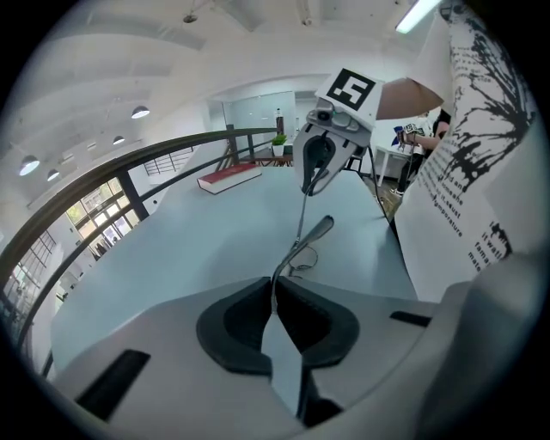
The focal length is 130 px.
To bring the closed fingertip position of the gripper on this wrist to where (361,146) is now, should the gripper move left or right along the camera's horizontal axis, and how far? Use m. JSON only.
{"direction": "right", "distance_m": 0.116}

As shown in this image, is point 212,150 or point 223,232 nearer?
point 223,232

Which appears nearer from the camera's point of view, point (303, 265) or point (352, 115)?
point (352, 115)

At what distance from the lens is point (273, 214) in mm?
356

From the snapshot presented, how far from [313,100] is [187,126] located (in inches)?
188.92

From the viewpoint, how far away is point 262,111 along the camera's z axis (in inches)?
165.98

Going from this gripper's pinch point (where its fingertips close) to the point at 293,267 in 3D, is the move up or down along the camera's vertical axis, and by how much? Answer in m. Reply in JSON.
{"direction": "down", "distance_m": 0.037}

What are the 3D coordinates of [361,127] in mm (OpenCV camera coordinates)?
(125, -127, 142)

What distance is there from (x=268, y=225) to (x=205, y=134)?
98.0 cm

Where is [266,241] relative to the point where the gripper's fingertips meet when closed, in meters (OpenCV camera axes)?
(-0.022, 0.000, 0.165)

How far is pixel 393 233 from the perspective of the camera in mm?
251

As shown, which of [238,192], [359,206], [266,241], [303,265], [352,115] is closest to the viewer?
[352,115]

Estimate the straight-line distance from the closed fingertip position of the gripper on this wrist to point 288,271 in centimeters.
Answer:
11.0

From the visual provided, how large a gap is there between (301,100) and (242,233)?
6091 millimetres

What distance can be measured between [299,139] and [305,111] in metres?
5.927

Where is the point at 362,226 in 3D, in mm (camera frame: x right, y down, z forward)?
(219, 25, 282)

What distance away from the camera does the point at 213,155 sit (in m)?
2.894

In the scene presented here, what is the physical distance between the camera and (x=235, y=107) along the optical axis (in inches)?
164.00

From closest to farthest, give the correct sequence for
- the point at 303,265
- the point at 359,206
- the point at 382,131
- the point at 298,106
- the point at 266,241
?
1. the point at 303,265
2. the point at 266,241
3. the point at 359,206
4. the point at 382,131
5. the point at 298,106

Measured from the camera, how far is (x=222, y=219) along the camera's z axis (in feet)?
1.157

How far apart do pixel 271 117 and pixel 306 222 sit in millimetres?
5588

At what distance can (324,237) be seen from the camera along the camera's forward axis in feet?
0.875

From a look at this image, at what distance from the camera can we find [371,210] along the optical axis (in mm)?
331

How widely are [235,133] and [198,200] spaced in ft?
3.467

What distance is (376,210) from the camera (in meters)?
0.332

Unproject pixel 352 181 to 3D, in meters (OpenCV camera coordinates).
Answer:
(0.359, -0.156, 0.521)

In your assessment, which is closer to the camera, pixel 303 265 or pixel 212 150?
pixel 303 265
